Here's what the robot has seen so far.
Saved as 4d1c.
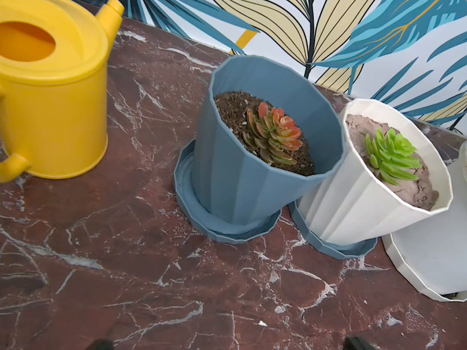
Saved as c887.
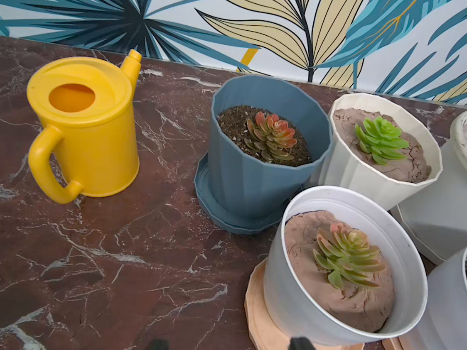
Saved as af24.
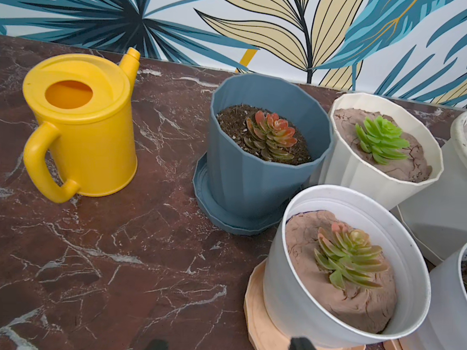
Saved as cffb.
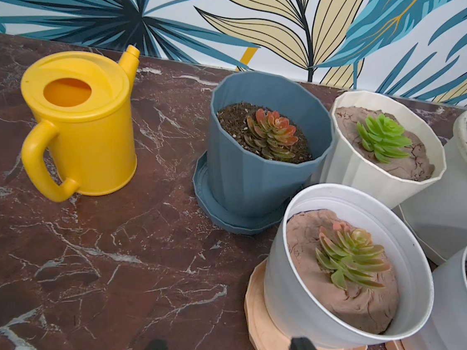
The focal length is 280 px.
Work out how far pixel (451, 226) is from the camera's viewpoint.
About 35.2 cm from the camera.

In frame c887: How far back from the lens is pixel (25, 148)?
Roughly 36.3 cm.

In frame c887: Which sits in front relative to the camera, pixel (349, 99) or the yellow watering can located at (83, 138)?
The yellow watering can located at (83, 138), it seems.

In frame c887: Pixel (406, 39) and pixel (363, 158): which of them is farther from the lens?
My answer is pixel (406, 39).

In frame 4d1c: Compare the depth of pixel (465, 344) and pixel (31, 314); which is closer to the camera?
Pixel (31, 314) sits closer.

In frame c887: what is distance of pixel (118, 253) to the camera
It's 31.2 cm away.

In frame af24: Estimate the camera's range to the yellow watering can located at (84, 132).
Around 26.6 cm.

